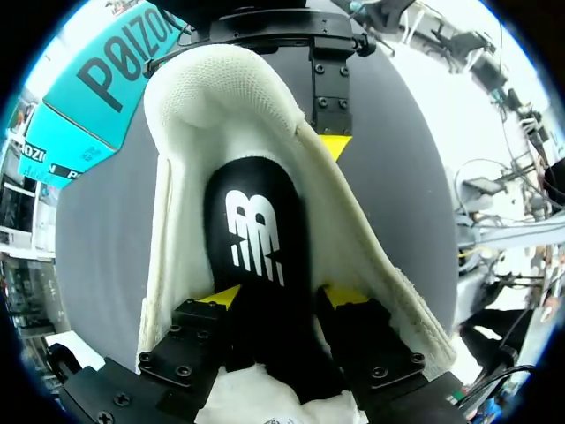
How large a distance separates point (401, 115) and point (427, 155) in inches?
2.08

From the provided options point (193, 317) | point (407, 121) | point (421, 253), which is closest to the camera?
point (193, 317)

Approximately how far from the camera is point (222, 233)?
11.5cm

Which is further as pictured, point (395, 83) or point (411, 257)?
point (395, 83)

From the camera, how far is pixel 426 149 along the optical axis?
14.6 centimetres

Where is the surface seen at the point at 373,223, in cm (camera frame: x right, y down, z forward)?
(7.2, 0.5, 13.7)

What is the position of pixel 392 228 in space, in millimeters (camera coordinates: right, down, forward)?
(90, 9, 136)

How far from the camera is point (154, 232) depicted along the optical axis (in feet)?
0.228

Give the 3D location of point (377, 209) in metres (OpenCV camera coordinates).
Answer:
(0.076, -0.006, 0.139)

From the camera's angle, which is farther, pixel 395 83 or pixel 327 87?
pixel 395 83

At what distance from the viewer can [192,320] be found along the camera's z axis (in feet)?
0.223

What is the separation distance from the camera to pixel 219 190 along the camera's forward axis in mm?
113

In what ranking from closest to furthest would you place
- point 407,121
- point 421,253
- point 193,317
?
point 193,317 < point 421,253 < point 407,121

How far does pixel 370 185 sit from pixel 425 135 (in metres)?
0.110

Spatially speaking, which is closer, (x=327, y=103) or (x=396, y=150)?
(x=327, y=103)

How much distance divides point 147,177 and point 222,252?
0.420ft

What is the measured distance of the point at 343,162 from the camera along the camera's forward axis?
5.77 inches

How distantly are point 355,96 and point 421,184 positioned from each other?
113mm

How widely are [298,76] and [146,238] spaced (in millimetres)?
236

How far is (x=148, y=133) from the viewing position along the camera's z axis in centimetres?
16.5

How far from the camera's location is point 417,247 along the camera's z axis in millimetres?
132

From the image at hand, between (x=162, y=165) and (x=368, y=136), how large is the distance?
16.5cm

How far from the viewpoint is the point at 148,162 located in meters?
0.158
